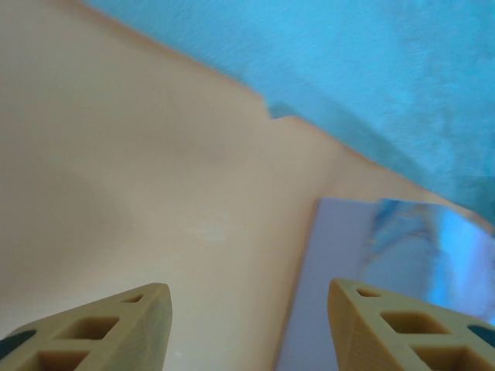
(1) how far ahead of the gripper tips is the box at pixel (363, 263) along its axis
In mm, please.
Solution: 46 mm from the fingertips.
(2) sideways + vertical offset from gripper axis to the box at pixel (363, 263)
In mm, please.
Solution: It's 57 mm to the right and 27 mm down.
